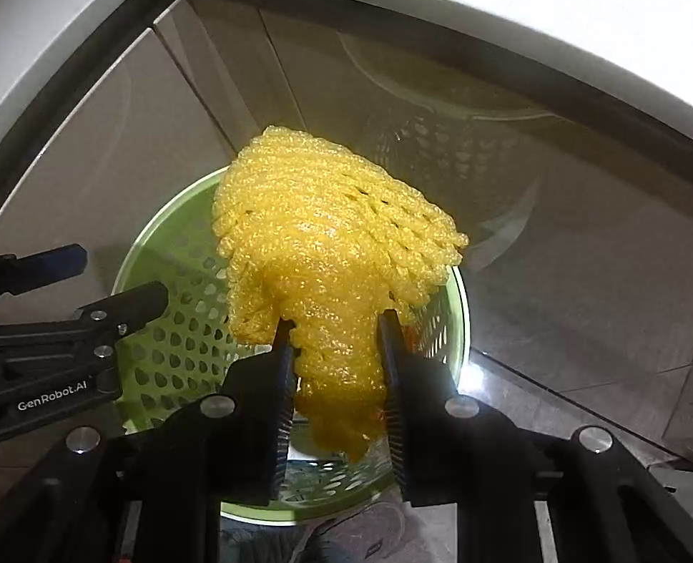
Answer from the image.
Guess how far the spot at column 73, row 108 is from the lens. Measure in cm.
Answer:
Somewhere near 25.8cm.
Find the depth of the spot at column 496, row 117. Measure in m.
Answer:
Somewhere near 0.225m.
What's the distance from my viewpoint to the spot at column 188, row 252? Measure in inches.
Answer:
Estimated at 14.7in.
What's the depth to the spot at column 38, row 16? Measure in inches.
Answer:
The depth is 8.7in.
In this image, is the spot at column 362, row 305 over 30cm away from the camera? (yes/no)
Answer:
No
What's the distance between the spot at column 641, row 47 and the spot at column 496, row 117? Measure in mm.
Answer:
Approximately 99mm.
